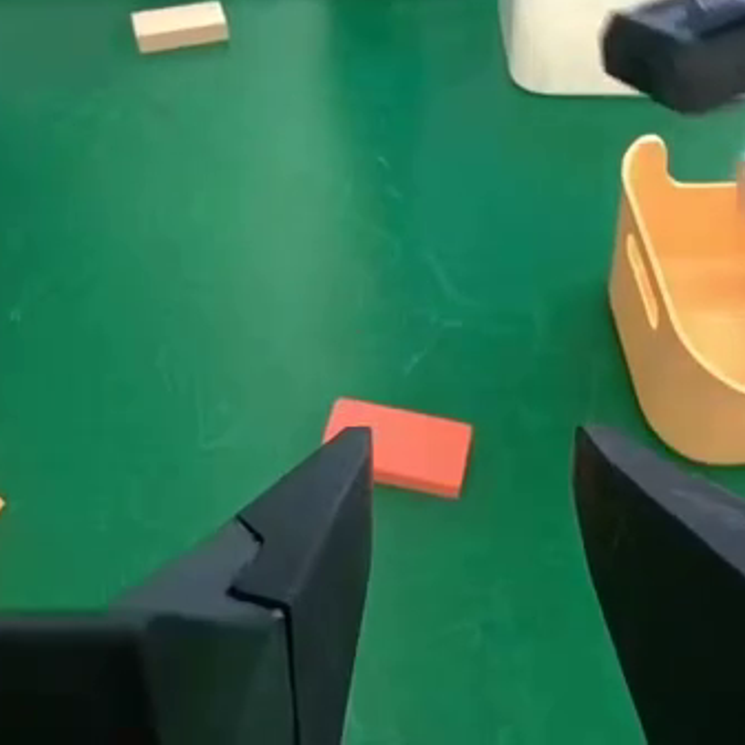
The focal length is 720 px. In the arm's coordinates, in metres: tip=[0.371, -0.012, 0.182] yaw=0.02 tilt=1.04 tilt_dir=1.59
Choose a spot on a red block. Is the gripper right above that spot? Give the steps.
Red block: at (418, 443)
Spot straight below the gripper: (449, 719)
Offset right in the picture ≈ -0.012 m
Offset up in the picture ≈ 0.101 m
Picture right, in the arm's axes = (cos(yaw), sin(yaw)) = (cos(0.02), sin(0.02)) = (1.000, 0.020)
Picture up, in the arm's axes = (-sin(yaw), cos(yaw)) = (-0.020, 1.000)
Move = offset right * picture right + offset up * picture up = -0.012 * (1.000, 0.020) + 0.101 * (-0.020, 1.000) = (-0.014, 0.101) m
Goal = tip + move = (0.371, -0.012) + (-0.014, 0.101) = (0.357, 0.089) m
Length of the move = sqrt((-0.014)^2 + 0.101^2) = 0.102 m
Lined up (within 0.02 m)? 0.102 >= 0.02, so no
